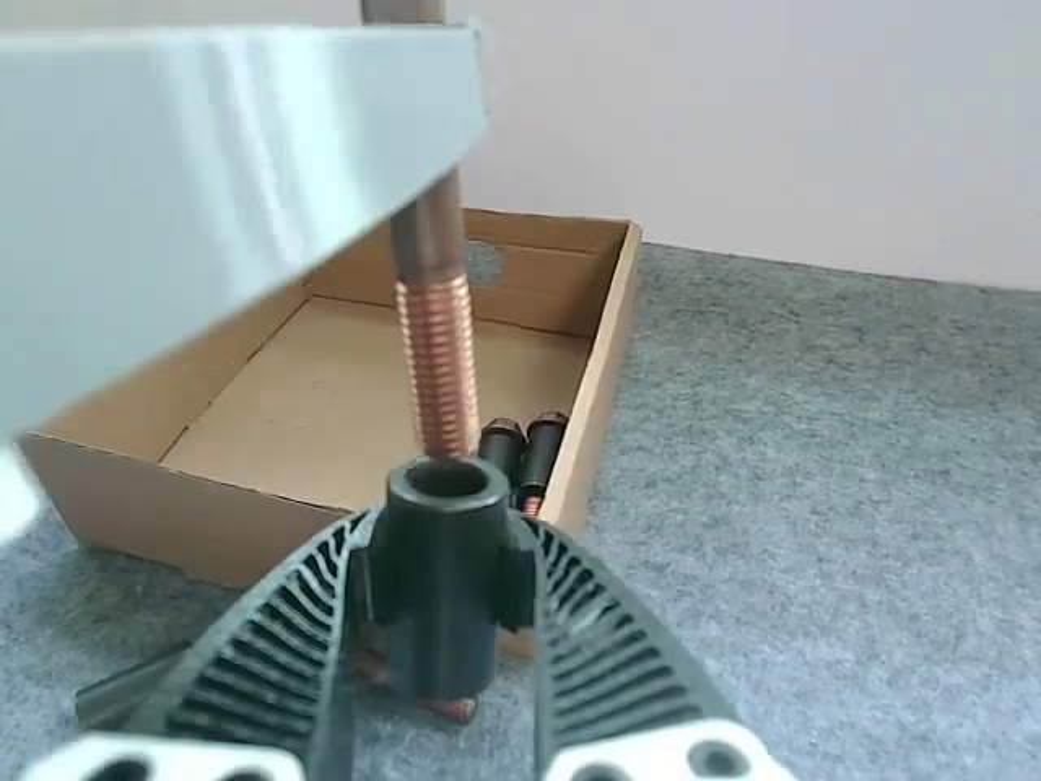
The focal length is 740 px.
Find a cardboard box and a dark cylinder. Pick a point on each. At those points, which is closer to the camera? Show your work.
Cardboard box: at (239, 443), depth ≈ 33.0 cm
Dark cylinder: at (439, 536), depth ≈ 10.6 cm
Depths: 10.6 < 33.0
Closer to the camera: dark cylinder
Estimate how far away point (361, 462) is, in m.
0.319
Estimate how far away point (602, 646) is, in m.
0.090
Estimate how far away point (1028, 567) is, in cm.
26.0
